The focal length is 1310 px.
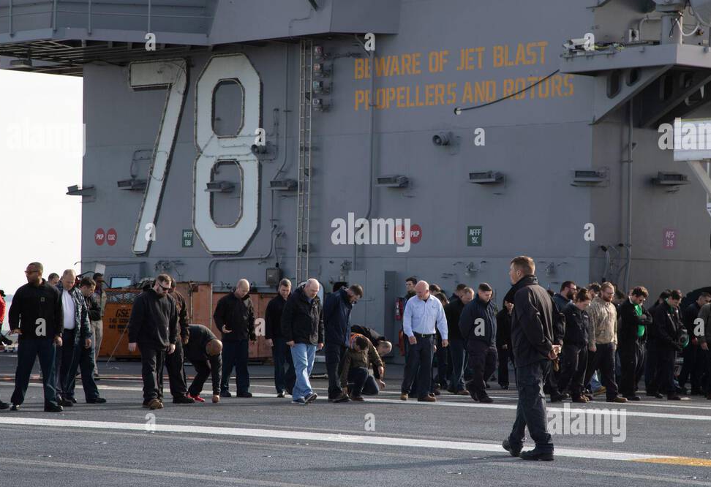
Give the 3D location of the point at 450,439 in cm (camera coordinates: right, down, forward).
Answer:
(100, 207, 1378)

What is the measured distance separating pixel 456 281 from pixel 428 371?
255 inches

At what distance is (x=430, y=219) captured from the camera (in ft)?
85.9

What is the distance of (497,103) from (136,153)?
32.6 ft

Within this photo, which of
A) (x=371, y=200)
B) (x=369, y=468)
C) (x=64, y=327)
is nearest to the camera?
(x=369, y=468)

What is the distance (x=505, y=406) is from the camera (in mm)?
18126

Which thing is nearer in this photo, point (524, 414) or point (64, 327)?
point (524, 414)

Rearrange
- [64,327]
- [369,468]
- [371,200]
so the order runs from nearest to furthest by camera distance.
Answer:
[369,468] → [64,327] → [371,200]

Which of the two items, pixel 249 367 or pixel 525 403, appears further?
pixel 249 367

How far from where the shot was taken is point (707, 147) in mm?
22870

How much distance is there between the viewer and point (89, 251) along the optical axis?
31.9 metres

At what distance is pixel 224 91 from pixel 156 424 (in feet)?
50.6

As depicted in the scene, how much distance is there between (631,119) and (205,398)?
1045cm

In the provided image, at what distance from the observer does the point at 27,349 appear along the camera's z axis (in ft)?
54.4

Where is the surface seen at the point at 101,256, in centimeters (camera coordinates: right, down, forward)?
(-615, 31, 3170)

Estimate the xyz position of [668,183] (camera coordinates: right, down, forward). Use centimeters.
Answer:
(603, -115, 2508)

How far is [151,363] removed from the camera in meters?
17.1

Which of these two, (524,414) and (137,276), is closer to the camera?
(524,414)

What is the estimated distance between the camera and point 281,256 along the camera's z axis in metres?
28.3

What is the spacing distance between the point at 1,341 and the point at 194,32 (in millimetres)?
11190

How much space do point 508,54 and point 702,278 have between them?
19.7 ft

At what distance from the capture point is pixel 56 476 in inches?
416

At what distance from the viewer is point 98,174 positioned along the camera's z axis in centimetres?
3186
